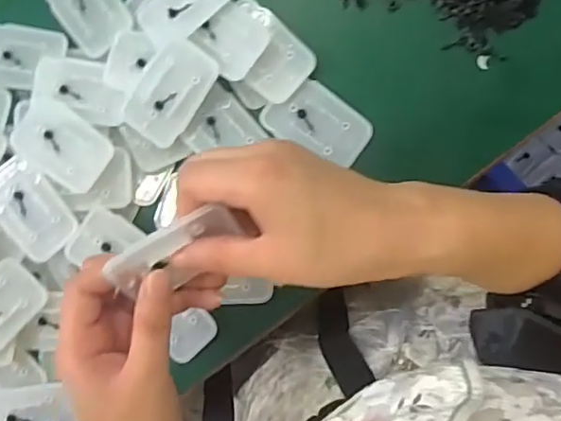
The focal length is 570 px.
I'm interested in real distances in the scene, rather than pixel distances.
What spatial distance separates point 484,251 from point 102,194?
0.246m

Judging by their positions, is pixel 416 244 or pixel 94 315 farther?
pixel 94 315

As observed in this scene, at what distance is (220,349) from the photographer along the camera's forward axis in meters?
0.399

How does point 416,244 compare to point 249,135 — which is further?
point 249,135

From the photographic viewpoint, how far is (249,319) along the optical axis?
1.299ft

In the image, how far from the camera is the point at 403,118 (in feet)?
1.254

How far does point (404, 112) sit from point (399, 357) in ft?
0.527

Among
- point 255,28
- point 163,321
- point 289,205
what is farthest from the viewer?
point 255,28

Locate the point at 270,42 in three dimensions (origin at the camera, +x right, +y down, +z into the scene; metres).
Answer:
(-0.007, -0.111, 0.368)

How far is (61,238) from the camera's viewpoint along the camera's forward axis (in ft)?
1.260

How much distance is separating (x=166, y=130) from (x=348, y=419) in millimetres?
218

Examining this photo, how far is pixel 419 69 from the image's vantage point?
381mm

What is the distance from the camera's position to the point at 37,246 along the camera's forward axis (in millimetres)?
384

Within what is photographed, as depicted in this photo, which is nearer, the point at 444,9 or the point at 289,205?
the point at 289,205

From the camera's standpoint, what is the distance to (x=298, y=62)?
1.230 feet

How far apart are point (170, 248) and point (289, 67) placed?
0.514 feet

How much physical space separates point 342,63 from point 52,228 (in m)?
0.228

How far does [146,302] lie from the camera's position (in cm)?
28.7

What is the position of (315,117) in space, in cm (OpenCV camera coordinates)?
(2.3, -6.3, 38.4)

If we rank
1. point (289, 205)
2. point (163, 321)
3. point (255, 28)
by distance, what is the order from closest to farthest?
point (289, 205) < point (163, 321) < point (255, 28)

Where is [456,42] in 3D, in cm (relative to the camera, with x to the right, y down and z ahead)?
(11.6, -11.1, 37.4)

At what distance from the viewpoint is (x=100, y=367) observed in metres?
0.281

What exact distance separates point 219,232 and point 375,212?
0.082 metres
